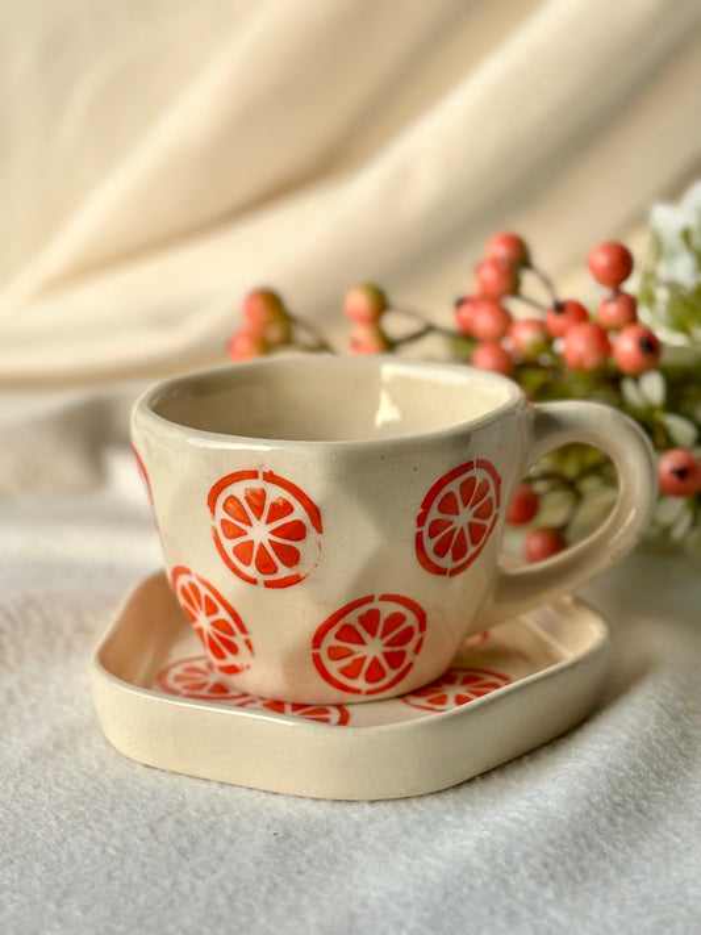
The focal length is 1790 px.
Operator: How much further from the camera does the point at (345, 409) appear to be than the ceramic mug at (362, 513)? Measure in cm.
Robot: 8.0 cm
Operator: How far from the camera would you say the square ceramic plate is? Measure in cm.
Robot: 38.6 cm
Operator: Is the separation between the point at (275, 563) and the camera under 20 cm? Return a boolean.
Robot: false
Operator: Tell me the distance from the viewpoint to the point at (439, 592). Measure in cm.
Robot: 41.0 cm
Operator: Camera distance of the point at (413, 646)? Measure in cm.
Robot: 41.4 cm
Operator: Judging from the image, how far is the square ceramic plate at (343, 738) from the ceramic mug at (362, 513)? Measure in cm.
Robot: 4.9 cm
